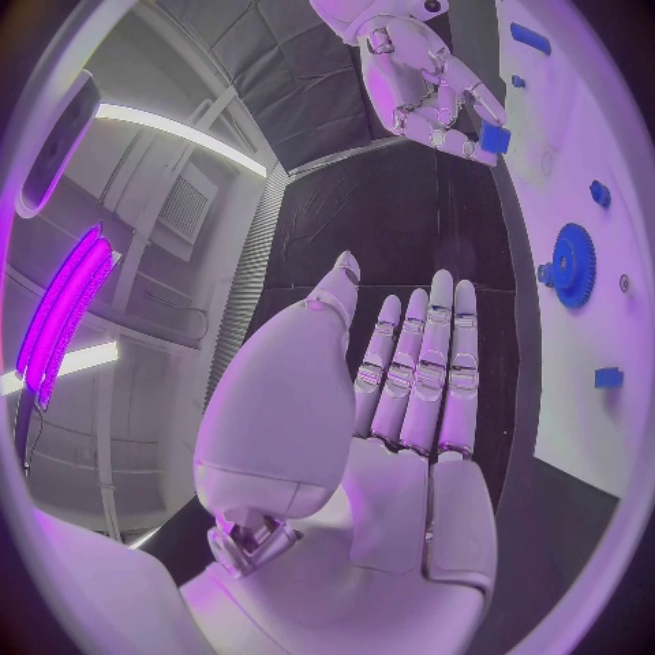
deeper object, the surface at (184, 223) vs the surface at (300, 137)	The surface at (184, 223)
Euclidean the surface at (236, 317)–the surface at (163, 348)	0.85 m
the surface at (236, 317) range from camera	1.29 m
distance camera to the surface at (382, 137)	1.03 m
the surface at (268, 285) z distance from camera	1.18 m
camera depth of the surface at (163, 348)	1.28 m
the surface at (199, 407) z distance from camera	1.29 m
